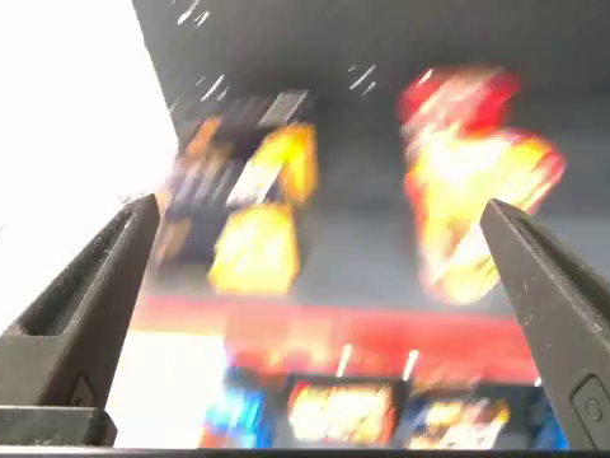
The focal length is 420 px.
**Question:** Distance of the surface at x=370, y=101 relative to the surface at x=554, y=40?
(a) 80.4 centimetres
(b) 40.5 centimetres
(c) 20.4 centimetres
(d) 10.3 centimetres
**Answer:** (c) 20.4 centimetres

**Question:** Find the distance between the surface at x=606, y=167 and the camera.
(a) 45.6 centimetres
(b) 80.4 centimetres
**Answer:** (a) 45.6 centimetres

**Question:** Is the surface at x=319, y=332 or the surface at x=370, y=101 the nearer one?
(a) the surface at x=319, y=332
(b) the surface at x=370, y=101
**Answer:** (a) the surface at x=319, y=332

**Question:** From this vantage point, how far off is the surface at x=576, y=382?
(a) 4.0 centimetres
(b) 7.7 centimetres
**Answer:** (b) 7.7 centimetres

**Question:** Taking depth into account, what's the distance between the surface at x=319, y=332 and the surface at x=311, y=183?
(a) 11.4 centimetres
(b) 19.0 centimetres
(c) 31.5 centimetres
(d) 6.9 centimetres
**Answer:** (b) 19.0 centimetres

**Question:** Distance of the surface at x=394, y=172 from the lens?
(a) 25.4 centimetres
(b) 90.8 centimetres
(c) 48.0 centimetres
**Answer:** (c) 48.0 centimetres

